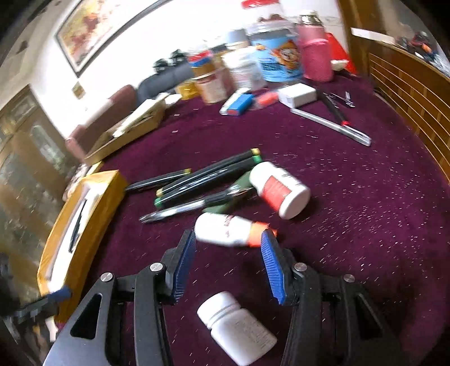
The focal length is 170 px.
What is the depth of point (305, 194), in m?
0.133
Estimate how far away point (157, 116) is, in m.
0.421
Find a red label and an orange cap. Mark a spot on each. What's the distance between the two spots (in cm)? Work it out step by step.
Red label: at (275, 191), depth: about 14.4 cm
Orange cap: at (256, 229), depth: about 13.8 cm
Offset in the image plane: about 3.6 cm
Depth offset = 14.4 - 13.8 = 0.6 cm
Straight-line distance = sqrt(offset in the image plane^2 + depth offset^2) = sqrt(3.6^2 + 0.6^2) = 3.6 cm
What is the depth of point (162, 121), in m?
0.446
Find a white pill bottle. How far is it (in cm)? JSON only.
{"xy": [238, 332], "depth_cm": 8.7}
